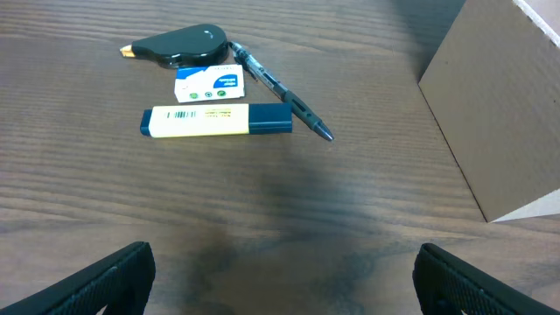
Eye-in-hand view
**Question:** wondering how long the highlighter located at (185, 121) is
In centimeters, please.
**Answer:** 11.4cm

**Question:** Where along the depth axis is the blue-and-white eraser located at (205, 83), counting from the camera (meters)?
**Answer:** 0.233m

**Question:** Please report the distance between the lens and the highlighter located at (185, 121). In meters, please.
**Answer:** 0.214m

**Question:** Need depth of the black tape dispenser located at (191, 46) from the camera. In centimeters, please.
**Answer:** 25.3cm

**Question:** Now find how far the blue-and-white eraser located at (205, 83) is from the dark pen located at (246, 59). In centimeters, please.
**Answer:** 4.9cm

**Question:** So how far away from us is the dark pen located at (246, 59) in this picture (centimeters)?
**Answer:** 25.9cm

